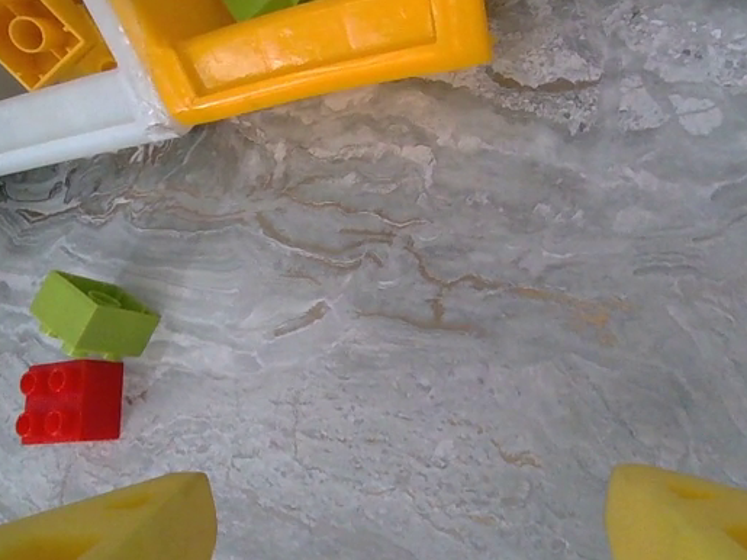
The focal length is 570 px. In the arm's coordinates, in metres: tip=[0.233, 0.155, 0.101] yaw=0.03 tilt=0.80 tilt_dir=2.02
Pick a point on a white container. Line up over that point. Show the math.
White container: pixel (39, 129)
Spot straight below the gripper: (520, 469)
Offset right in the image ≈ -0.177 m
Offset up in the image ≈ 0.133 m
Image right, in the arm's axes = (cos(yaw), sin(yaw)) = (cos(0.03), sin(0.03)) = (1.000, 0.030)
Image up, in the arm's axes = (-sin(yaw), cos(yaw)) = (-0.030, 1.000)
Move = offset right × image right + offset up × image up = -0.177 × (1.000, 0.030) + 0.133 × (-0.030, 1.000) = (-0.181, 0.128) m
New position = tip + move = (0.233, 0.155) + (-0.181, 0.128) = (0.052, 0.283) m
Distance to move = √((-0.181)² + 0.128²) = 0.222 m
Lined up before the move (within 0.02 m)? 0.222 ≥ 0.02, so no
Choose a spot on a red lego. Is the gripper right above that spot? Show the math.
Red lego: pixel (71, 401)
Spot straight below the gripper: (520, 469)
Offset right in the image ≈ -0.164 m
Offset up in the image ≈ 0.025 m
Image right, in the arm's axes = (cos(yaw), sin(yaw)) = (cos(0.03), sin(0.03)) = (1.000, 0.030)
Image up, in the arm's axes = (-sin(yaw), cos(yaw)) = (-0.030, 1.000)
Move = offset right × image right + offset up × image up = -0.164 × (1.000, 0.030) + 0.025 × (-0.030, 1.000) = (-0.165, 0.020) m
New position = tip + move = (0.233, 0.155) + (-0.165, 0.020) = (0.068, 0.175) m
Distance to move = √((-0.165)² + 0.020²) = 0.166 m
Lined up (within 0.02 m)? 0.166 ≥ 0.02, so no
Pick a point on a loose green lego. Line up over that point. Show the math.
Loose green lego: pixel (93, 314)
Spot straight below the gripper: (520, 469)
Offset right in the image ≈ -0.144 m
Offset up in the image ≈ 0.055 m
Image right, in the arm's axes = (cos(yaw), sin(yaw)) = (cos(0.03), sin(0.03)) = (1.000, 0.030)
Image up, in the arm's axes = (-sin(yaw), cos(yaw)) = (-0.030, 1.000)
Move = offset right × image right + offset up × image up = -0.144 × (1.000, 0.030) + 0.055 × (-0.030, 1.000) = (-0.146, 0.051) m
New position = tip + move = (0.233, 0.155) + (-0.146, 0.051) = (0.087, 0.206) m
Distance to move = √((-0.146)² + 0.051²) = 0.155 m
Lined up before the move (within 0.02 m)? 0.155 ≥ 0.02, so no
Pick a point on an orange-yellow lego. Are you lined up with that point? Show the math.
Orange-yellow lego: pixel (25, 23)
Spot straight below the gripper: (520, 469)
Offset right in the image ≈ -0.171 m
Offset up in the image ≈ 0.170 m
Image right, in the arm's axes = (cos(yaw), sin(yaw)) = (cos(0.03), sin(0.03)) = (1.000, 0.030)
Image up, in the arm's axes = (-sin(yaw), cos(yaw)) = (-0.030, 1.000)
Move = offset right × image right + offset up × image up = -0.171 × (1.000, 0.030) + 0.170 × (-0.030, 1.000) = (-0.176, 0.165) m
New position = tip + move = (0.233, 0.155) + (-0.176, 0.165) = (0.057, 0.320) m
Distance to move = √((-0.176)² + 0.165²) = 0.241 m
Lined up (within 0.02 m)? 0.241 ≥ 0.02, so no
